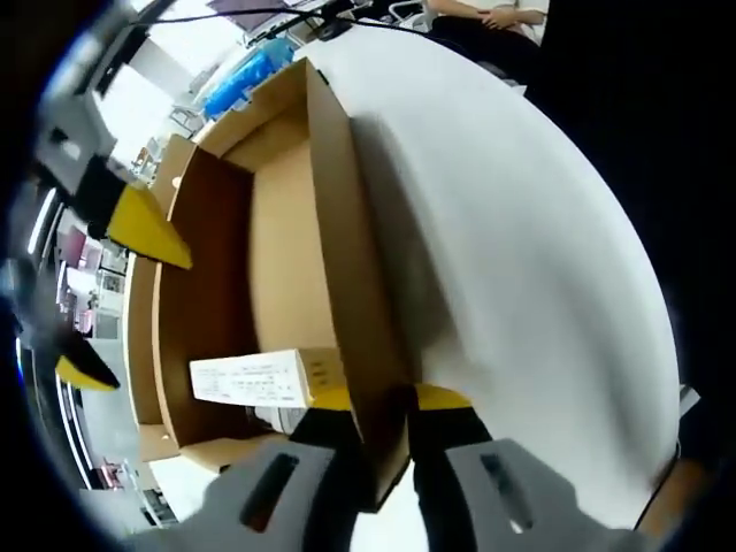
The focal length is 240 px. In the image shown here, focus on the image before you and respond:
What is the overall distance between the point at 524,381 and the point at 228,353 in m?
0.23

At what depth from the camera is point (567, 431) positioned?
99mm

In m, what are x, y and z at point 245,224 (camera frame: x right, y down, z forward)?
(-0.153, -0.059, 0.229)

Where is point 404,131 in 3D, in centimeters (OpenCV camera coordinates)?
(1.7, -13.4, 19.1)

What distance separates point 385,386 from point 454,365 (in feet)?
0.18

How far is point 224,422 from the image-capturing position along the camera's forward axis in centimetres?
13.5

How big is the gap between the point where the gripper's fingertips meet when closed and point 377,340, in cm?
2.6

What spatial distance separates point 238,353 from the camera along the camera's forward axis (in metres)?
0.18

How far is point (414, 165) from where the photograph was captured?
0.587 feet

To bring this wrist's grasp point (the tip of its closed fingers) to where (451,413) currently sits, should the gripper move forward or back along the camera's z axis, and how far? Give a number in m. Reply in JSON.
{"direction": "back", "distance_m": 0.045}

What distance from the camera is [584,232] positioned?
124 millimetres

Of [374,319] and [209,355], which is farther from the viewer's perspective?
[209,355]

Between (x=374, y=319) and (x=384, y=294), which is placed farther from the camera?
(x=384, y=294)

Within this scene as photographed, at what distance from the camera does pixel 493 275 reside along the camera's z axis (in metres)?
0.14

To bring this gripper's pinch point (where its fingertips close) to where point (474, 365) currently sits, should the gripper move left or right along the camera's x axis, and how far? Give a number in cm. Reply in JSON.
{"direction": "right", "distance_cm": 5.7}

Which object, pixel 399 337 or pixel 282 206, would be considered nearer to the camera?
pixel 399 337

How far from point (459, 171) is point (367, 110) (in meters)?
0.14

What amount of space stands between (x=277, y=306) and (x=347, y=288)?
0.12 m

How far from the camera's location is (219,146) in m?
0.19

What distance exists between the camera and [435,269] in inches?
6.11

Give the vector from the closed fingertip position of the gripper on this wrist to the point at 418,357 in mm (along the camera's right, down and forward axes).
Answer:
(23, -1, 22)

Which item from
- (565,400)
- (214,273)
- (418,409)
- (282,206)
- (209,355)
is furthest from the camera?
(282,206)

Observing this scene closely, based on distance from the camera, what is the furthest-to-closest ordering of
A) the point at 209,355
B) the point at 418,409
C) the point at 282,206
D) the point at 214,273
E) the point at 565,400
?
the point at 282,206 > the point at 214,273 > the point at 209,355 > the point at 565,400 > the point at 418,409

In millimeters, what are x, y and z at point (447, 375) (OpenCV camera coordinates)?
(38, 59, 137)

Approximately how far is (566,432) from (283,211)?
0.29 metres

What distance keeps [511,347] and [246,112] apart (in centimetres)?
29.7

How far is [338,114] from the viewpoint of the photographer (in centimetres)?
18.1
